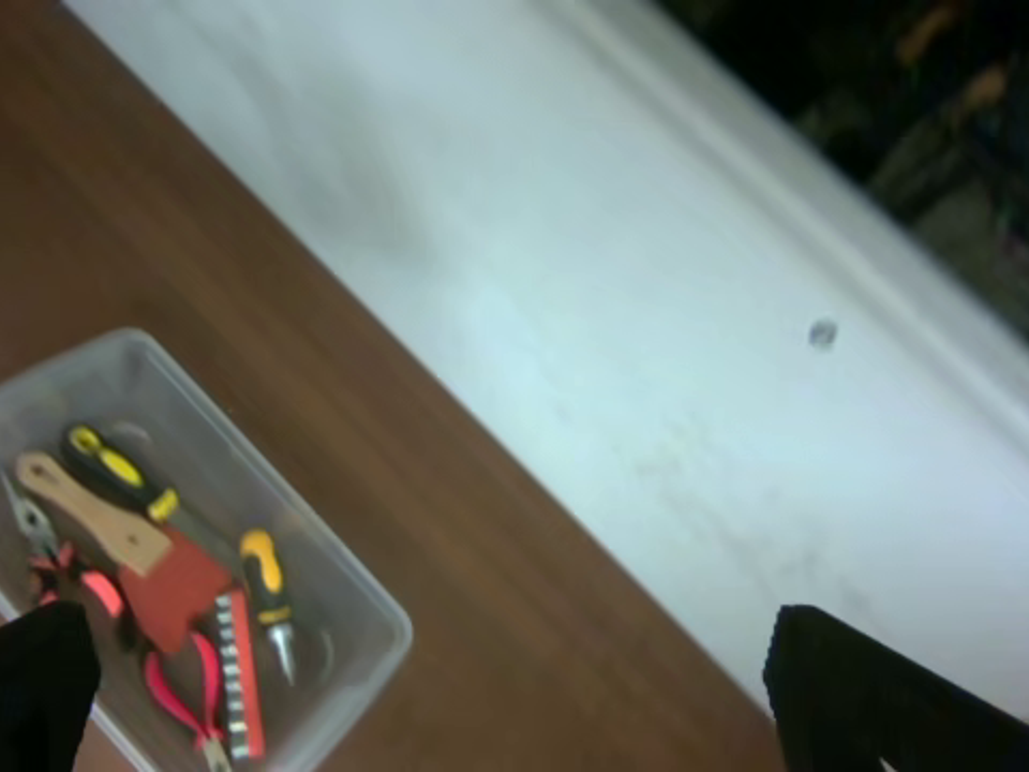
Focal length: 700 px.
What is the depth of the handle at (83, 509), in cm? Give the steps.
Physical size ≈ 12.9 cm
Edges: (17, 465), (159, 560)
Apparent size = √((159 − 17)² + (560 − 465)²) = 171 px
Depth = focal length × physical size / apparent size = 700 × 12.9 / 171 = 52.8 cm
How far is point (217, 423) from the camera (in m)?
0.53
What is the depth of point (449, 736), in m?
0.57
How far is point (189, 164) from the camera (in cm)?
75.2
